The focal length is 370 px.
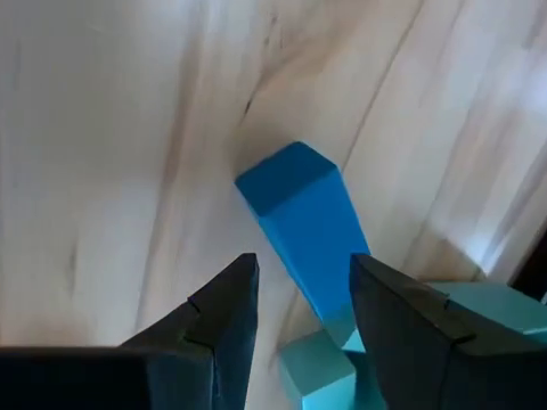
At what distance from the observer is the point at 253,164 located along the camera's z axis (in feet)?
0.456

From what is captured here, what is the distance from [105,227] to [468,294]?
0.628 feet

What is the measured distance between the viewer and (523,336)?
62mm

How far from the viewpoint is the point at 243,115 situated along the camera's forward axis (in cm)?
12.9

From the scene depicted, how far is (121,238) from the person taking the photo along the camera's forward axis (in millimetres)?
131

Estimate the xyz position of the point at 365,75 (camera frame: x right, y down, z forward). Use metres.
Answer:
(0.035, -0.049, 0.141)

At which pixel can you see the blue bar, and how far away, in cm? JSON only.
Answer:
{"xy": [309, 232], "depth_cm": 12.4}

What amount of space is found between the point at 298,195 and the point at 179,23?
6.3 cm

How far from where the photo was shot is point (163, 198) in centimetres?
13.1

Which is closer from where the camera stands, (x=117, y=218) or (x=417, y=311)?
(x=417, y=311)

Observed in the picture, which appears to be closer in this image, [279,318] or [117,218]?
[117,218]

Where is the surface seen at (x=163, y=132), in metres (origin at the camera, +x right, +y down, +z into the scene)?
(-0.036, -0.024, 0.121)

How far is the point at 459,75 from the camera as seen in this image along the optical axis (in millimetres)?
159

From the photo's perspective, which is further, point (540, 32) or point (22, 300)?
point (540, 32)

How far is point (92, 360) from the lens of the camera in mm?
34

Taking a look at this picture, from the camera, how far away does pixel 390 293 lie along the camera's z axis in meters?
0.080

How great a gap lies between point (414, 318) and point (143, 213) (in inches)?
3.80

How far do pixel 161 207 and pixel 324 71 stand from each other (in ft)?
0.252
